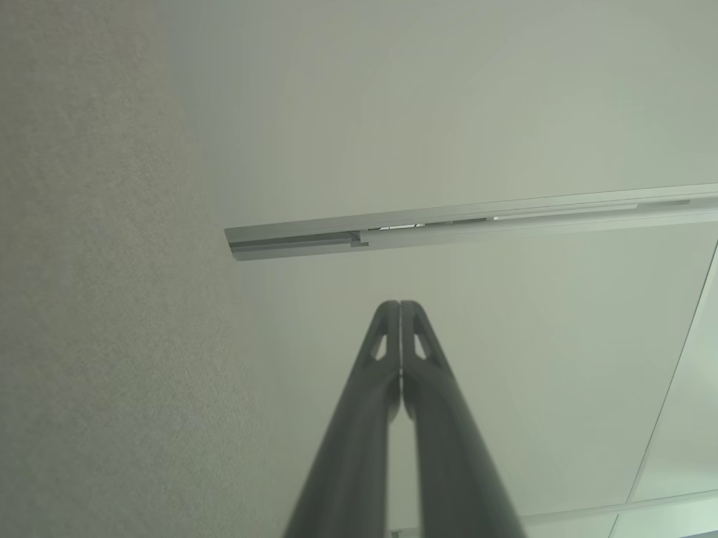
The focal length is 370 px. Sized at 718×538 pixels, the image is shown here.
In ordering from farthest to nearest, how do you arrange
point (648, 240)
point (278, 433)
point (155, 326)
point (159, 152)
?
1. point (648, 240)
2. point (278, 433)
3. point (159, 152)
4. point (155, 326)

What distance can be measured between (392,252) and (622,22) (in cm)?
54.9

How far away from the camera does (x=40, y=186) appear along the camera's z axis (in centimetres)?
18.8

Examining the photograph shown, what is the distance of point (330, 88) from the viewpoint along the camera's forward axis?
1.974ft

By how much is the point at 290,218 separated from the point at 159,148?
0.405m

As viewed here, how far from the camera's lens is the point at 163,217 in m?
0.290

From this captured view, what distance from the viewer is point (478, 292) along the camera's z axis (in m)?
0.766

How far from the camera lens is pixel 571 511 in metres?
1.069

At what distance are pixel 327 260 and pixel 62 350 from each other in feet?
1.877

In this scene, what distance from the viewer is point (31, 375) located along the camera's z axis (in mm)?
169

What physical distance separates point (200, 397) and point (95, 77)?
0.745 ft

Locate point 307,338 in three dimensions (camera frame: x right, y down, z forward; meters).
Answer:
(-0.112, 0.155, 0.826)

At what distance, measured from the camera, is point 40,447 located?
0.545ft

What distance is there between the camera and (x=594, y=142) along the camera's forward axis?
0.622 metres

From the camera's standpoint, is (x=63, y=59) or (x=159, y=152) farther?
(x=159, y=152)

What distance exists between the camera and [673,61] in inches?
22.06

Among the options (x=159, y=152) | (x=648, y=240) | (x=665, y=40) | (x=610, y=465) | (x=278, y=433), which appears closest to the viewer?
(x=159, y=152)

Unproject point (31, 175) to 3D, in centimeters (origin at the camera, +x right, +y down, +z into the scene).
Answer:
(-15.1, -4.3, 18.4)

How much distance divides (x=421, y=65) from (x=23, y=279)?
0.578 metres

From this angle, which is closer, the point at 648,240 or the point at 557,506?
the point at 648,240

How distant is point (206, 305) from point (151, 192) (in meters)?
0.103

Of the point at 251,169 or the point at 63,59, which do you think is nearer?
the point at 63,59

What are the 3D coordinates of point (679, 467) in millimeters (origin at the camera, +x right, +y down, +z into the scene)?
(1002, 625, 983)
